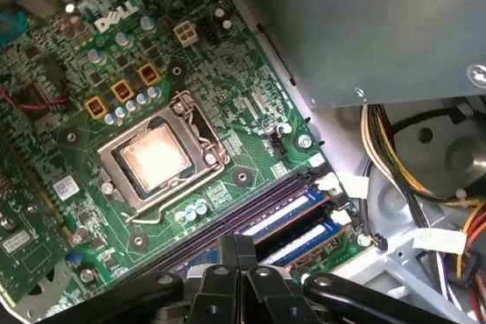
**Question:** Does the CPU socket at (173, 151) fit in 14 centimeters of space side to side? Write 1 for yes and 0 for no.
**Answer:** 1

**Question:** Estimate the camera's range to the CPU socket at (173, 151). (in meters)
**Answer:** roughly 0.204 meters

